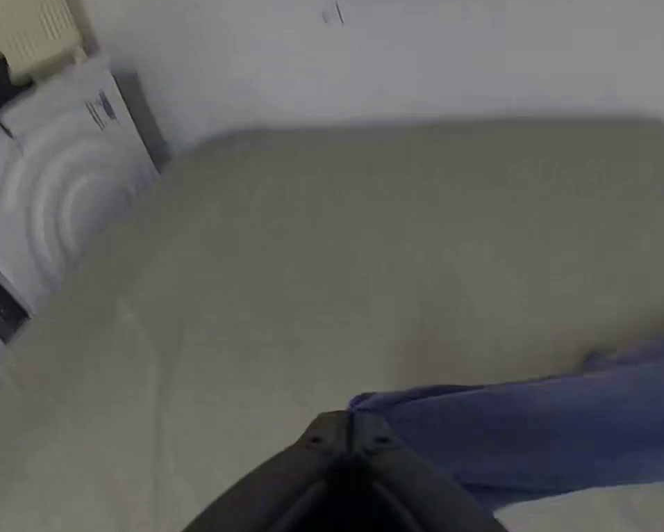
### The surface at x=433, y=14 or the surface at x=498, y=195: which one is farther away from the camera?
Farther: the surface at x=433, y=14

### distance the surface at x=446, y=92 and the surface at x=498, y=195
About 0.422 m.

### what is distance between the surface at x=433, y=14 and the surface at x=230, y=259
My estimate is 0.655 m.

### Which one's further back, the surface at x=230, y=259 or the surface at x=62, y=52?
The surface at x=62, y=52.

### is the surface at x=446, y=92 behind the surface at x=396, y=215 depth-wise
Yes.

### Estimate the camera's range to the surface at x=623, y=5.
I'd estimate 0.554 m.

### Taking depth into account, what's the distance between the surface at x=623, y=5 and the surface at x=396, y=215?
Approximately 0.704 m.

